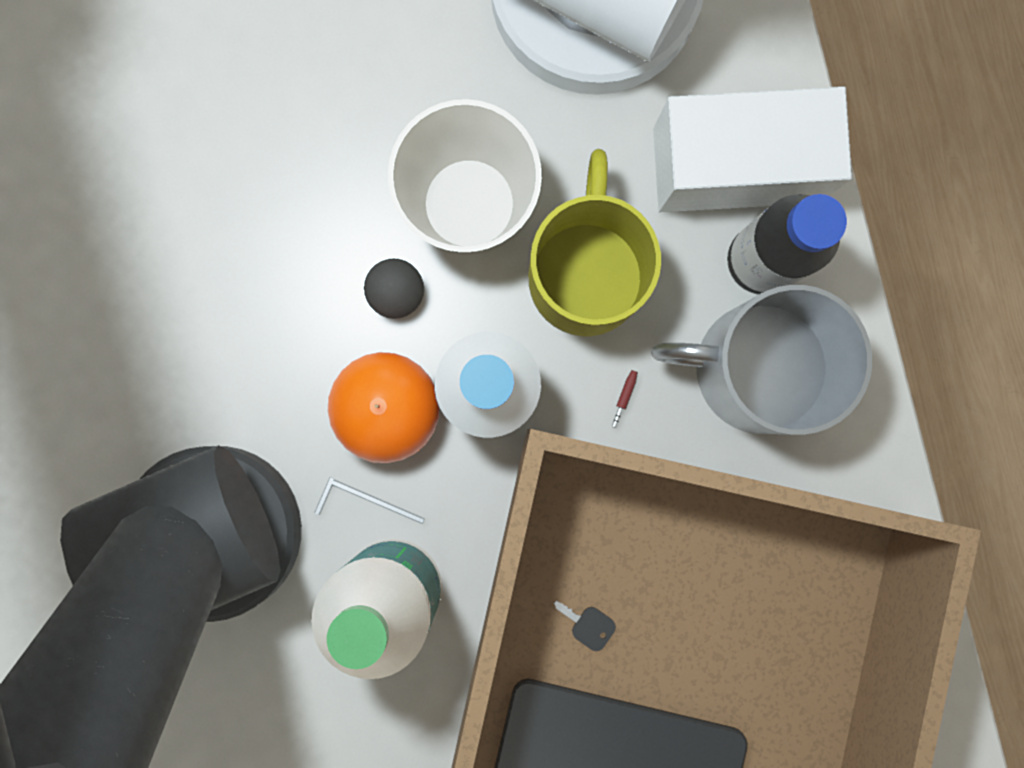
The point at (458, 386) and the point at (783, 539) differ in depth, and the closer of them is the point at (458, 386).
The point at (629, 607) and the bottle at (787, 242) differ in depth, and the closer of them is the bottle at (787, 242).
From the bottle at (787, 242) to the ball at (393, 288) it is 9.7 inches.
